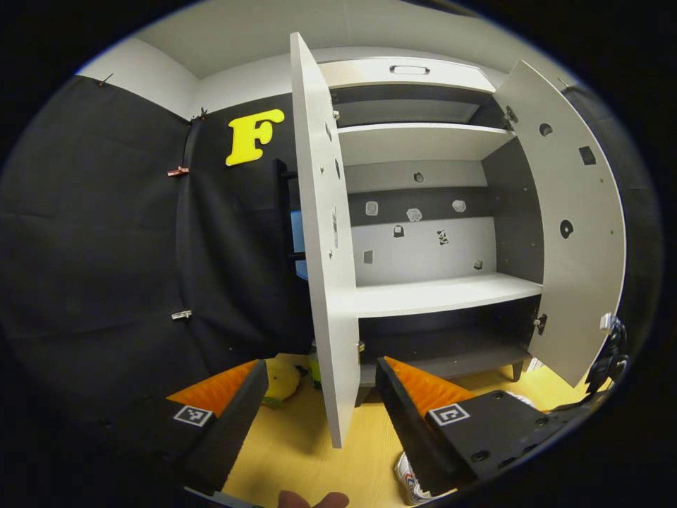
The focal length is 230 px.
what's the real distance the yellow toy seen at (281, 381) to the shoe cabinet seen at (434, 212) about 75.8 cm
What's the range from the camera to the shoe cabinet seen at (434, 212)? about 68.5 cm
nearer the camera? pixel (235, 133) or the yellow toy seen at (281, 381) the yellow toy seen at (281, 381)
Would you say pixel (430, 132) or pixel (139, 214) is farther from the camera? pixel (139, 214)
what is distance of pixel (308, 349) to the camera about 87.7 cm
